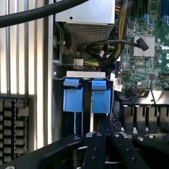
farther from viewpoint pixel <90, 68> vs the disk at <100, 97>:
pixel <90, 68>
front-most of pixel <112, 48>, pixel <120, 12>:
pixel <120, 12>
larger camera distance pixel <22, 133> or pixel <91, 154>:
pixel <22, 133>
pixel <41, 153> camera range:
0.09 meters
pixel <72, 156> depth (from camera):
0.10 meters
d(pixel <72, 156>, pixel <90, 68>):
0.16 meters
